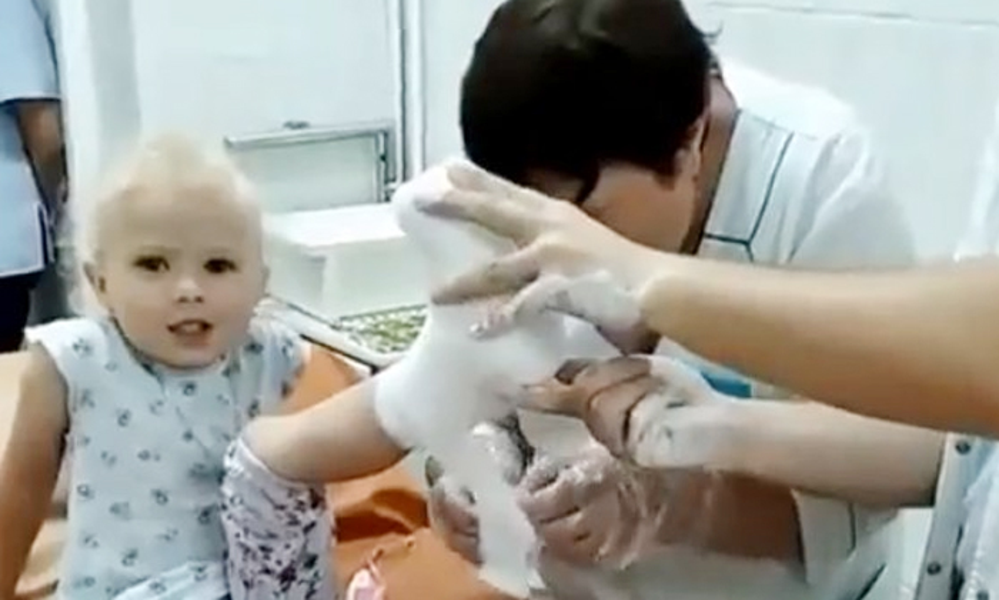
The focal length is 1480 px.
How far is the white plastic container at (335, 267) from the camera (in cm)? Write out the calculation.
Endpoints: (266, 260), (421, 261)
True size: about 23.8 cm
Size in pixels = sqrt((421 - 266)^2 + (261 - 260)^2) = 155 px
Distance = focal length * true size / size in pixels = 1480 * 23.8 / 155 = 227.3 cm
